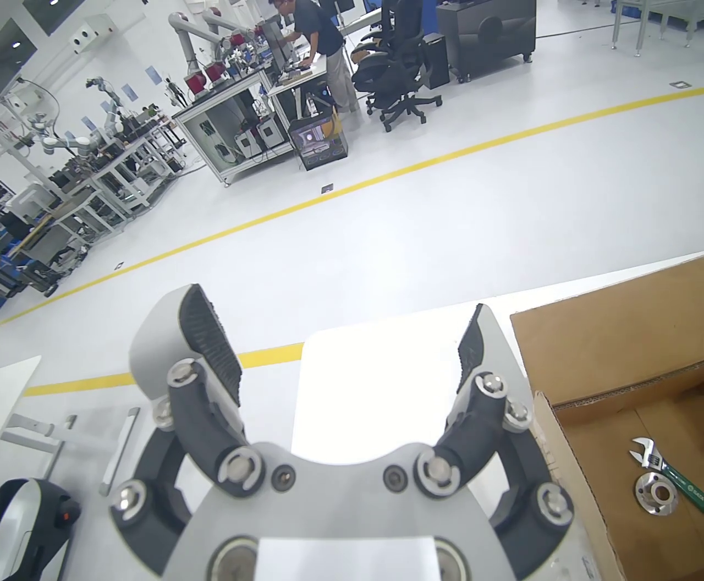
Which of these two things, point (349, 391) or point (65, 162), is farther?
point (65, 162)

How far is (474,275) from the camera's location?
1343mm

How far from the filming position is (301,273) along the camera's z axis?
5.953 ft

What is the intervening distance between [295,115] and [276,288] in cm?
208.5

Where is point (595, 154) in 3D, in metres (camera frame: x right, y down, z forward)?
(1.627, -0.896, 1.547)

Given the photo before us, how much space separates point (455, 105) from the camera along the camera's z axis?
100.94 inches

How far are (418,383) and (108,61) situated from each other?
28.459ft

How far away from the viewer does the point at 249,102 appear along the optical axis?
122.12 inches

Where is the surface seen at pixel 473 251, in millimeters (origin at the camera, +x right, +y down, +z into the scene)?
(726, -233, 1435)

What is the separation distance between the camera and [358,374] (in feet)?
1.925

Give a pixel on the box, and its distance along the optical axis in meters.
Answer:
[605, 330], 0.289 meters

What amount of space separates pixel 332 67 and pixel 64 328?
4.168 m

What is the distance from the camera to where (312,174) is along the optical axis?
2.671m

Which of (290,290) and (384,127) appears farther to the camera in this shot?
(384,127)

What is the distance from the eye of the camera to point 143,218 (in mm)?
3855

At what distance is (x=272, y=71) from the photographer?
2531mm

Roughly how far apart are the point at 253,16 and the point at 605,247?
4.142m

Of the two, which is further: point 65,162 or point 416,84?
point 65,162
